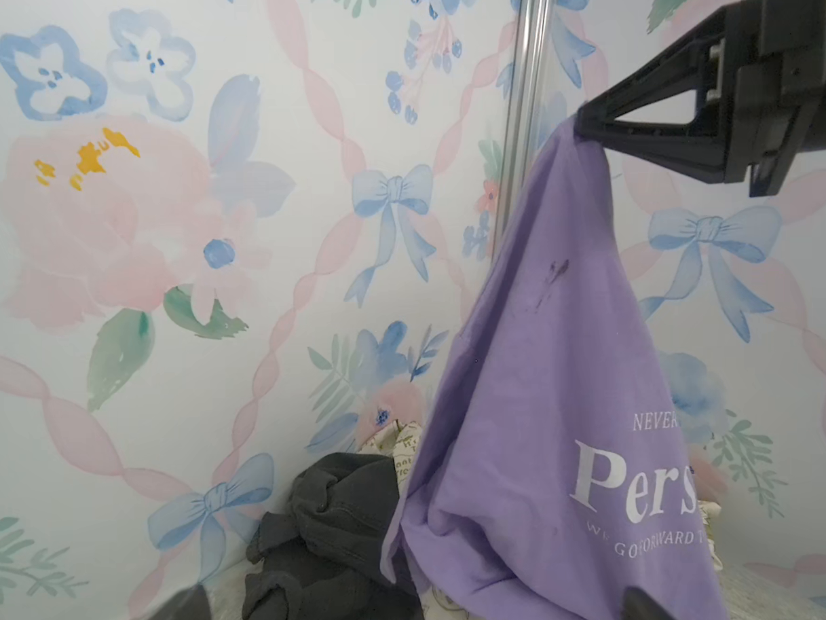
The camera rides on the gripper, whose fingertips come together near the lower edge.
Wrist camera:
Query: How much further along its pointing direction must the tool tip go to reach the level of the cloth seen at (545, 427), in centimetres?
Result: 17.0 centimetres
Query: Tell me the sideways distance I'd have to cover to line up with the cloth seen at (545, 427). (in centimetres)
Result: 8.6 centimetres right
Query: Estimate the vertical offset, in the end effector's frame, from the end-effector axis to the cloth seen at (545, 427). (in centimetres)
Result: 7.8 centimetres down
